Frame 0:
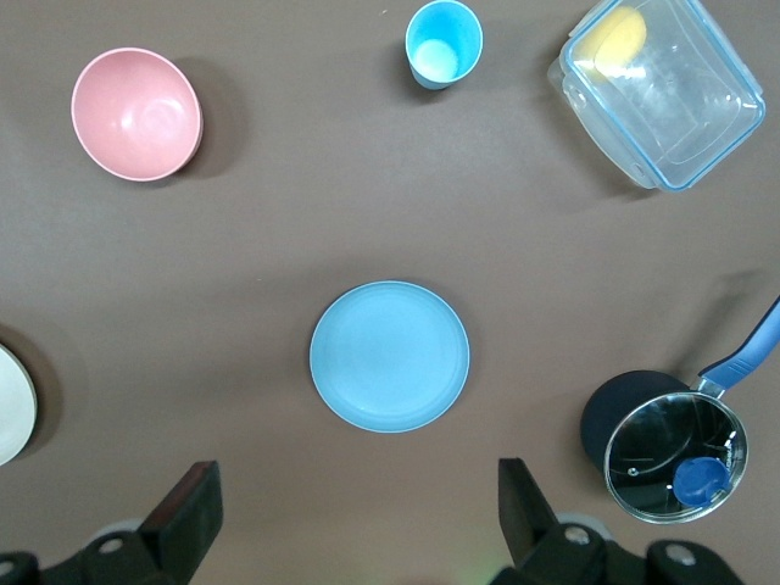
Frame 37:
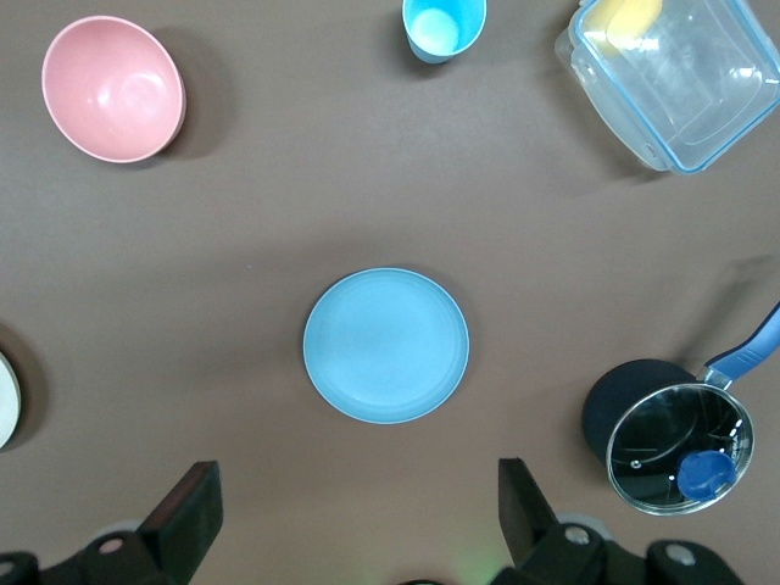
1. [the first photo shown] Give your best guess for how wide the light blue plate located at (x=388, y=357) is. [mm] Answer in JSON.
{"estimate_mm": 203}
